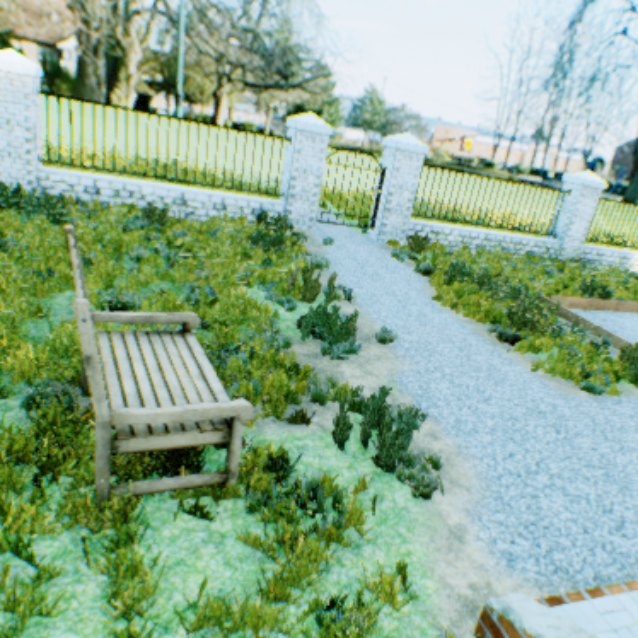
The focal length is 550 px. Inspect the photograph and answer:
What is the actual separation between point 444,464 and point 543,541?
1.03 m

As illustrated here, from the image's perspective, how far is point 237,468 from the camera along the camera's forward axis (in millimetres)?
3718

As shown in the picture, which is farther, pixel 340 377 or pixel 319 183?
pixel 319 183

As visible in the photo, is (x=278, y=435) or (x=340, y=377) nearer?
(x=278, y=435)

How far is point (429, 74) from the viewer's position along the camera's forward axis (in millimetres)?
65159

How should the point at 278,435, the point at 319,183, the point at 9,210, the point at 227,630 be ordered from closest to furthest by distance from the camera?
the point at 227,630 < the point at 278,435 < the point at 9,210 < the point at 319,183

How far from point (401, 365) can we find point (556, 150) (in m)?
69.4

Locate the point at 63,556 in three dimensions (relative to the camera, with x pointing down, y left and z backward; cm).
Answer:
(136, 143, -312)

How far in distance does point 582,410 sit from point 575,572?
2.88 meters

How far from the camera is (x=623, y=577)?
3566mm

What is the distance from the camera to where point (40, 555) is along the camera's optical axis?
10.2 feet

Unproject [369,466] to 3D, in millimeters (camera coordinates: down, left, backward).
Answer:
(1230, -428, -4398)

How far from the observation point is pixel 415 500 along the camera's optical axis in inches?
159

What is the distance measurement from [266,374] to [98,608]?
3096mm

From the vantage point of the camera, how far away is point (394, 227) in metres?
13.6

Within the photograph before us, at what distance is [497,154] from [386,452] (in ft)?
232

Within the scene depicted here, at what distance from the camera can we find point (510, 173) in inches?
2697

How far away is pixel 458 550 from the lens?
359cm

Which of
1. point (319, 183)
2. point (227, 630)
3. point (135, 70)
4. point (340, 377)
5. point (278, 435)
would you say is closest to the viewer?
point (227, 630)

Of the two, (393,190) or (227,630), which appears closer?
(227,630)

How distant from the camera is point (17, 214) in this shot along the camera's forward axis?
955 cm

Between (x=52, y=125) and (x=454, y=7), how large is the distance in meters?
52.3

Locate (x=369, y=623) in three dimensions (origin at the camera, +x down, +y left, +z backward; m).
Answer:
(1.70, -0.29, -2.89)
